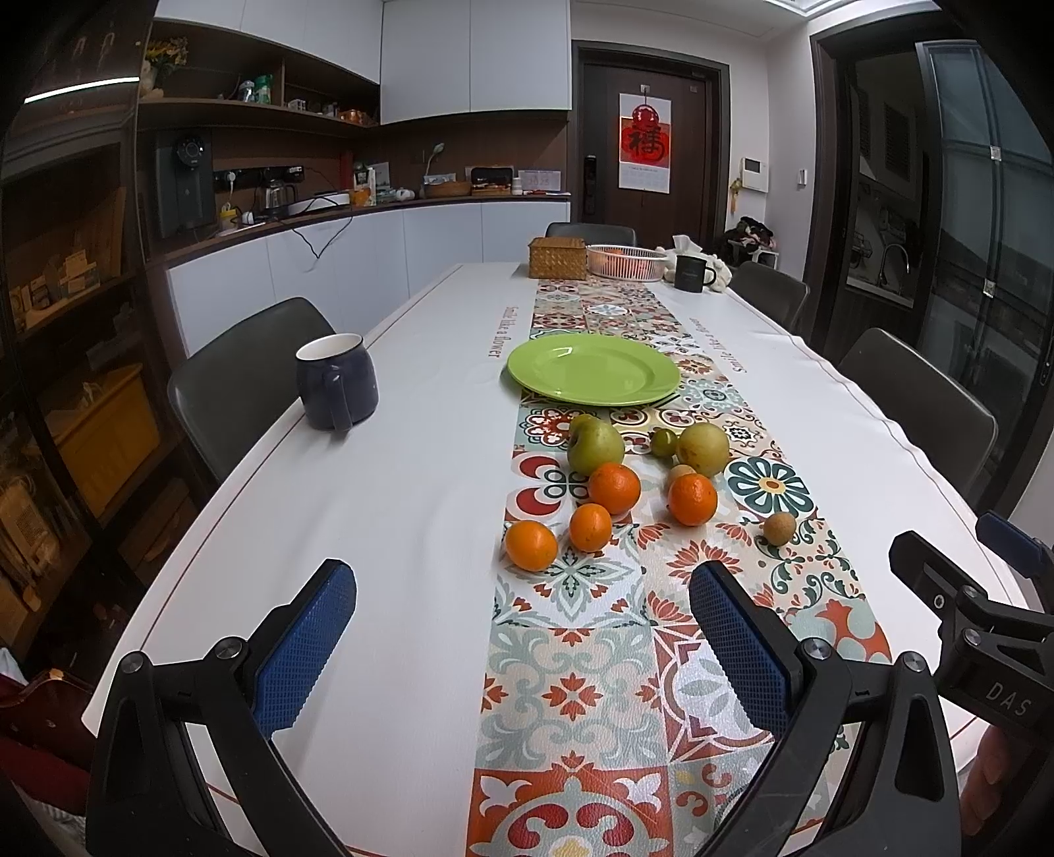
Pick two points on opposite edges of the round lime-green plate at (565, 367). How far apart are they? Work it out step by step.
Physical size ≈ 21.6 cm
Edge pixels: (507, 361), (679, 378)
Size in the image = sqrt((679 - 507)^2 + (378 - 361)^2) = 173 px
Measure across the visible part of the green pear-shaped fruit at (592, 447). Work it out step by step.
Physical size ≈ 4.5 cm
Edge pixels: (569, 445), (624, 450)
Size in the image = sqrt((624 - 569)^2 + (450 - 445)^2) = 55 px
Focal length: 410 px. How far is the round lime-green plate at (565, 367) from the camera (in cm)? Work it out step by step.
Depth = focal length * physical size / size in the image = 410 * 21.6 / 173 = 51.2 cm
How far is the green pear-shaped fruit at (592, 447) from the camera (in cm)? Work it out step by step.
Depth = focal length * physical size / size in the image = 410 * 4.5 / 55 = 33.5 cm
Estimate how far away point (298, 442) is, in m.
0.392
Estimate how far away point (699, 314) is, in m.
0.795
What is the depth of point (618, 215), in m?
2.189
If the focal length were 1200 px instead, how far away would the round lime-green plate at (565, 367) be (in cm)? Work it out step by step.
Depth = focal length * physical size / size in the image = 1200 * 21.6 / 173 = 149.8 cm
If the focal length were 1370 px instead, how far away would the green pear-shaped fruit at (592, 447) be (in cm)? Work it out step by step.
Depth = focal length * physical size / size in the image = 1370 * 4.5 / 55 = 112.1 cm
